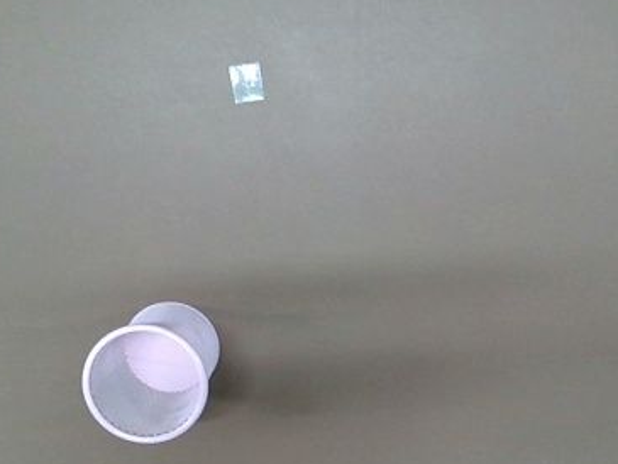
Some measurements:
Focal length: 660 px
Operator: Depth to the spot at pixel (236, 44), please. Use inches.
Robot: Seen from the camera, the spot at pixel (236, 44) lies at a depth of 21.0 in.
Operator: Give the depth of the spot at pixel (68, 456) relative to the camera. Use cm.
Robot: The estimated depth of the spot at pixel (68, 456) from the camera is 57.6 cm.
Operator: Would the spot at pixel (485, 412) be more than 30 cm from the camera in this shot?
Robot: Yes.
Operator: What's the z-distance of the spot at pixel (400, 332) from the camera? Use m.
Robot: The spot at pixel (400, 332) is at a depth of 0.563 m.
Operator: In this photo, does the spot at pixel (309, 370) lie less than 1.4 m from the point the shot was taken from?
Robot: Yes.
